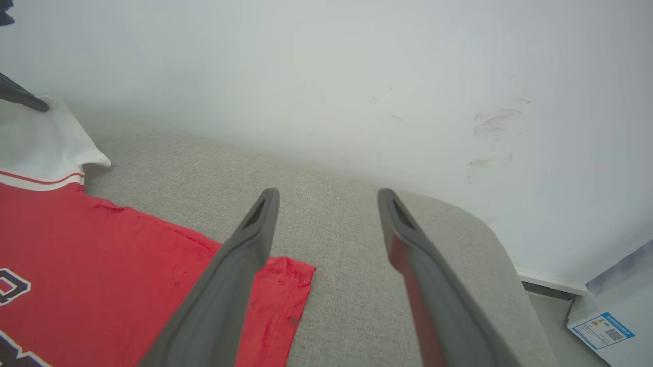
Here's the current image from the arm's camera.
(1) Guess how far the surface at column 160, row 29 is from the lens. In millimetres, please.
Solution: The distance from the camera to the surface at column 160, row 29 is 481 millimeters.
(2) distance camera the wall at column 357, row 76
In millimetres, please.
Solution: The depth of the wall at column 357, row 76 is 468 millimeters.
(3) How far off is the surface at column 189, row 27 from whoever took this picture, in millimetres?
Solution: The camera is separated from the surface at column 189, row 27 by 469 millimeters.
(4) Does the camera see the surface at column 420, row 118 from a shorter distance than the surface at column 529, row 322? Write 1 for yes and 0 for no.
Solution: 0
